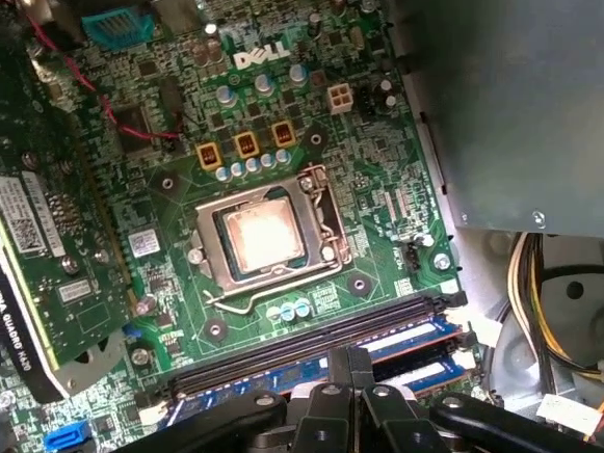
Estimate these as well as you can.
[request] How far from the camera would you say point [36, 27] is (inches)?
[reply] 7.0 in
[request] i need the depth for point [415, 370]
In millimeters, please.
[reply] 188 mm
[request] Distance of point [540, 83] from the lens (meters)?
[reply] 0.120 m
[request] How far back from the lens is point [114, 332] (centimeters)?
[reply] 17.6 cm
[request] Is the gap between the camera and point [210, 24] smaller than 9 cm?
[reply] no
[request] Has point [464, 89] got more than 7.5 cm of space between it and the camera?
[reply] yes
